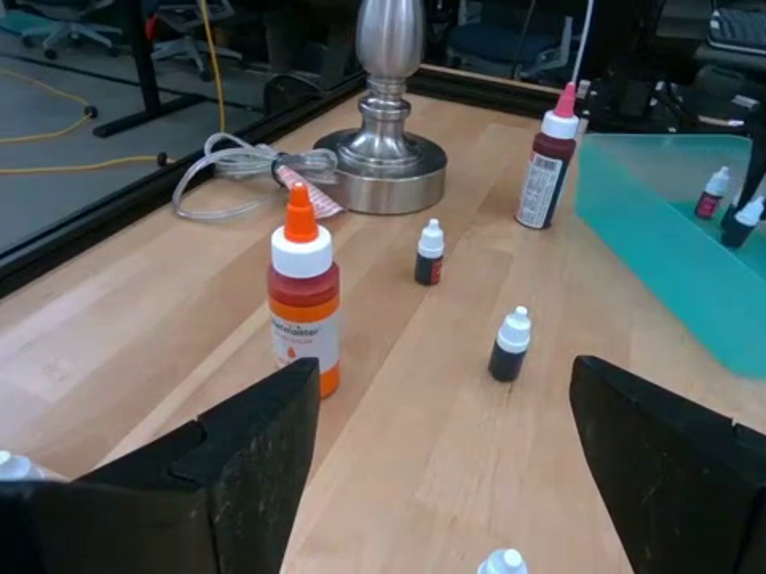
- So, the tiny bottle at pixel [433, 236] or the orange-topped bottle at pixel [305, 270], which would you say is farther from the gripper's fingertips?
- the tiny bottle
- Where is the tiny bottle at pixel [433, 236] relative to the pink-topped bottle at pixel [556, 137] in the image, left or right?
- left
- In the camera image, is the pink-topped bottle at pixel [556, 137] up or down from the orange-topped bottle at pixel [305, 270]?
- up
